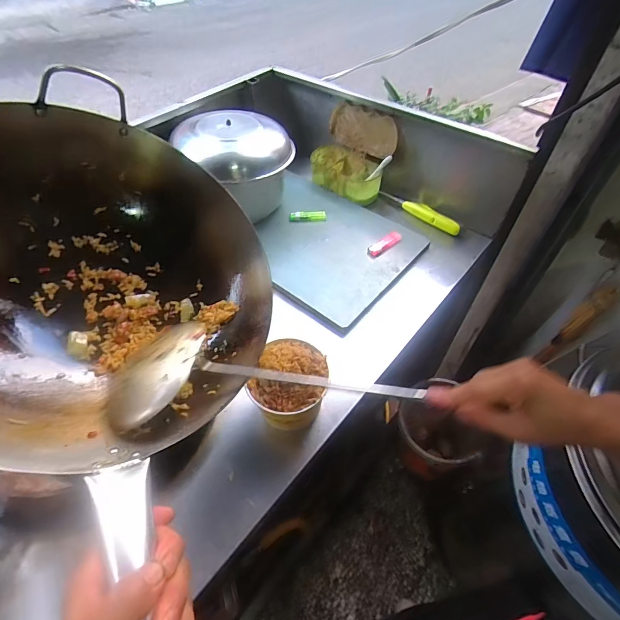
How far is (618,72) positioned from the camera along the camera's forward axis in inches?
19.89

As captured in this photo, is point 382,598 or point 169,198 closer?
point 169,198

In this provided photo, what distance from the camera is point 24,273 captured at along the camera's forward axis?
40.7 centimetres

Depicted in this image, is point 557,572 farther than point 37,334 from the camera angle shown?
Yes

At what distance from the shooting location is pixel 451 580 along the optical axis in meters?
1.045

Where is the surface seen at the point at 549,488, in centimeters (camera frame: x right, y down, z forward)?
(37.0, 27.7, 58.9)

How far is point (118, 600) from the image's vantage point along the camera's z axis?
0.735ft

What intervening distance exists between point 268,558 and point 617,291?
1.068 meters

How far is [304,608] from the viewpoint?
102.1 centimetres

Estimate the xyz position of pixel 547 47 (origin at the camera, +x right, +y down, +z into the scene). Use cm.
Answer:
(102.6, -113.4, 164.3)

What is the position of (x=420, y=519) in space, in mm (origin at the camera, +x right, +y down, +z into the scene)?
(340, 646, 1175)

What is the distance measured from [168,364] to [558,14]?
199.3 centimetres

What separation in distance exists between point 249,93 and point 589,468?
93.3 centimetres

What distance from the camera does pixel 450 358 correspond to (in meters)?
1.183

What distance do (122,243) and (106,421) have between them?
0.221 m

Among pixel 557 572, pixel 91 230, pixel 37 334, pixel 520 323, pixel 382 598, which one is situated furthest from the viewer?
pixel 382 598

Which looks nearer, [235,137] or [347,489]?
[235,137]

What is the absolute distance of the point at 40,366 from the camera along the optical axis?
0.380m

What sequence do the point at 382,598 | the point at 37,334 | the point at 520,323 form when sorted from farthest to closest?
the point at 382,598 > the point at 520,323 > the point at 37,334

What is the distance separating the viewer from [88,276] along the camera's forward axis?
1.459 feet

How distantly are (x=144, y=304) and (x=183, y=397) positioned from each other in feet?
0.446

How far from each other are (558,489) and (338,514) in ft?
2.452

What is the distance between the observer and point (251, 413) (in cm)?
56.2
